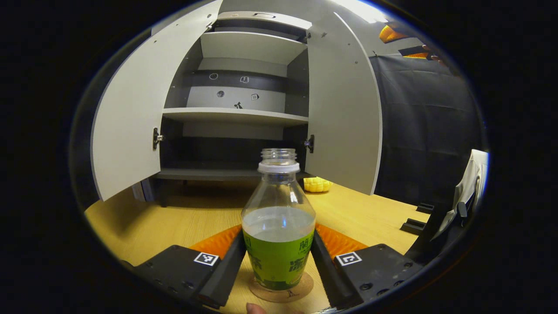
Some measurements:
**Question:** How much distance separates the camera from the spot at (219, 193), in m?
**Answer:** About 0.489 meters

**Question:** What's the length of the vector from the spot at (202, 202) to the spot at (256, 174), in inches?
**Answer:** About 8.9 inches

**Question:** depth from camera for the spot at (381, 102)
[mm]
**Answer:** About 944 millimeters

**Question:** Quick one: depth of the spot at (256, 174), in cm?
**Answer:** About 39.5 centimeters

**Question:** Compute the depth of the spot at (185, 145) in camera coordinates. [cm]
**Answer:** About 51.5 centimeters

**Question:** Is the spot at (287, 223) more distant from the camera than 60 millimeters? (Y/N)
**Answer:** Y

